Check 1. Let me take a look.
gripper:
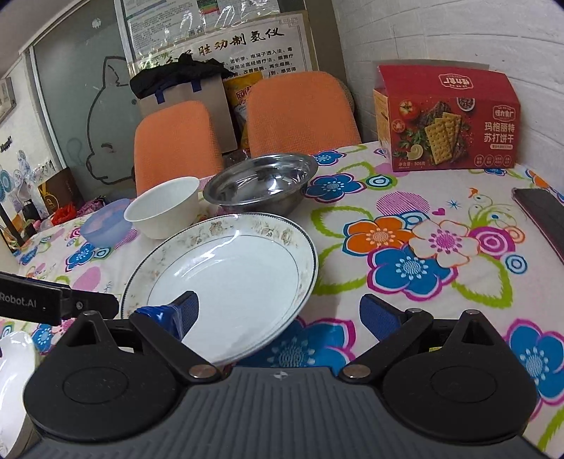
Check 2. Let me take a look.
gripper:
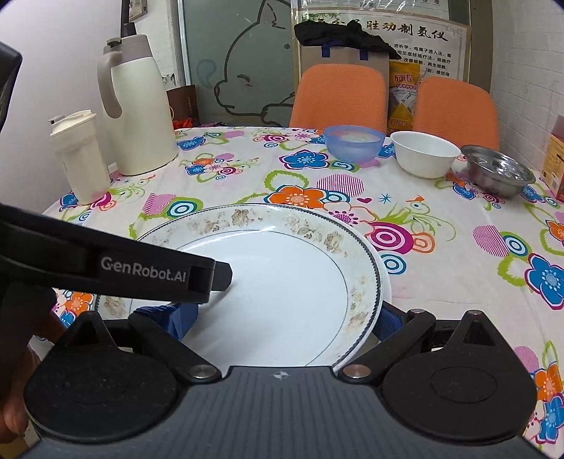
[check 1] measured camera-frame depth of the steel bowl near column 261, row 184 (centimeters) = 35.0
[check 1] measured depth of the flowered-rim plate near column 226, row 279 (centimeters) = 24.1
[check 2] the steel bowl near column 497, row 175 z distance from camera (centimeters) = 27.4
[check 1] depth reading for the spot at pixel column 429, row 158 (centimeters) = 32.6
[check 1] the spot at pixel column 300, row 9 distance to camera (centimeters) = 94.4
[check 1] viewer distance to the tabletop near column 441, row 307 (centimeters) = 16.4
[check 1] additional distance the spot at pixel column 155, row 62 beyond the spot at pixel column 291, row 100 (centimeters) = 23.5
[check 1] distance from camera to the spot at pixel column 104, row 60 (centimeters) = 100.6
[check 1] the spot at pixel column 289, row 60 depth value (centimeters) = 111.6
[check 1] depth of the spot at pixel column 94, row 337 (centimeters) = 6.8
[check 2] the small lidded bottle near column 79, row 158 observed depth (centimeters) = 30.3
